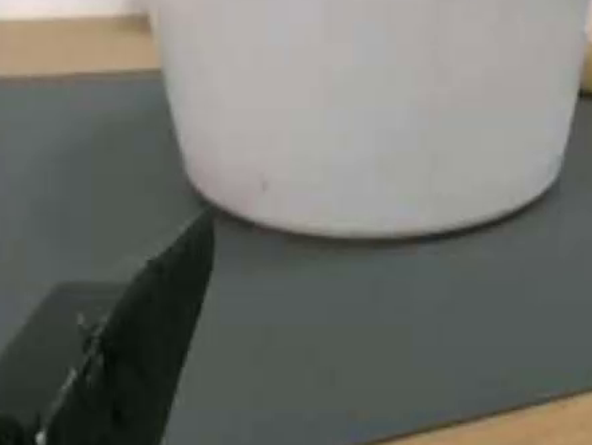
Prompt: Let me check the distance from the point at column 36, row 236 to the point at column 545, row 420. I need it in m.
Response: about 0.225 metres

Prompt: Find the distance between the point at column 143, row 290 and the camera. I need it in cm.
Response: about 10.5 centimetres

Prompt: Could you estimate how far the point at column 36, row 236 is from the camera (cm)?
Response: about 30.6 centimetres

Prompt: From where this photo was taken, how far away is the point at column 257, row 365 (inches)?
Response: about 8.5 inches

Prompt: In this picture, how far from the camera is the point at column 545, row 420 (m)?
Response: about 0.183 metres

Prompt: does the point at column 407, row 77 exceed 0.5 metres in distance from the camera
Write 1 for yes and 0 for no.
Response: 0

